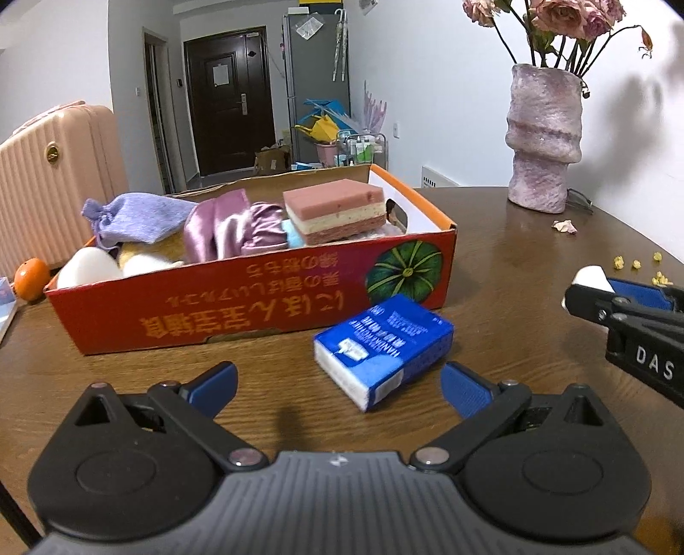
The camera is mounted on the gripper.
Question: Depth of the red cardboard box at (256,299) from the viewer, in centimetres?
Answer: 21.3 centimetres.

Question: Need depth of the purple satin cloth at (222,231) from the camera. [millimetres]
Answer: 207 millimetres.

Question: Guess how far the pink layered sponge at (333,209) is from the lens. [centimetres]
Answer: 24.2 centimetres.

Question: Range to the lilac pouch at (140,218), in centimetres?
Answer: 23.9 centimetres.

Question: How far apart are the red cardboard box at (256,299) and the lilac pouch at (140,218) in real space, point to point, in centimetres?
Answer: 14.0 centimetres.

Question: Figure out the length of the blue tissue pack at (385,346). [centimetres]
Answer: 7.8 centimetres.

